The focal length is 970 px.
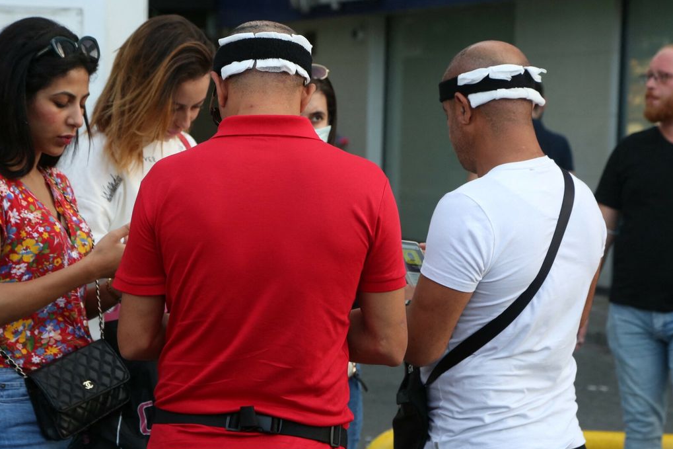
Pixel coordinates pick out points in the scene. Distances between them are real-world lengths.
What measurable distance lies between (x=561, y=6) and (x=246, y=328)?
32.1 ft

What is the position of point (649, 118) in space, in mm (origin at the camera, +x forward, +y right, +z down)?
(4281, 1389, -469)

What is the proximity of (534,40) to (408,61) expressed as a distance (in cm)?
262

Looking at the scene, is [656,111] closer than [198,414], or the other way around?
[198,414]

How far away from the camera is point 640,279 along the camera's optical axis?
4123 mm

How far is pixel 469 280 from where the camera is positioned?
7.57 ft

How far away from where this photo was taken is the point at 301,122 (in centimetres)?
210

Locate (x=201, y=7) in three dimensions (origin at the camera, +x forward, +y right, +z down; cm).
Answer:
(1644, -230, -368)

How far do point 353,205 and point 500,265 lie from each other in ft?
1.65

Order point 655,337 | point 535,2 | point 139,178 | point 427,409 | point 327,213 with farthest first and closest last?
point 535,2 > point 655,337 > point 139,178 > point 427,409 > point 327,213

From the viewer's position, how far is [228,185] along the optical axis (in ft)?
6.53

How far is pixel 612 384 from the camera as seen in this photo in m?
7.08

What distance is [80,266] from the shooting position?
2338 mm

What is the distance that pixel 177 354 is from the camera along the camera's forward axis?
6.83 feet

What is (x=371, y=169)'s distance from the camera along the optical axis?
6.87ft

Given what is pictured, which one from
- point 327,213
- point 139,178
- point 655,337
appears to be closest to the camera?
point 327,213

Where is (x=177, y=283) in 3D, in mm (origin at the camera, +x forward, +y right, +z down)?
(2035, -333, 124)

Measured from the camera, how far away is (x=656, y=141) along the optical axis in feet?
13.8

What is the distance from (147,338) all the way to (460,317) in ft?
2.55

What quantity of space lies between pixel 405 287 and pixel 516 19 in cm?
981

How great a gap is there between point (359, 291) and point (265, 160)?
1.22 ft

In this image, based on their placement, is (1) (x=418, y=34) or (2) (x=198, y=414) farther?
(1) (x=418, y=34)

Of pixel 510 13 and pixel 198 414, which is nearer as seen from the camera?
pixel 198 414
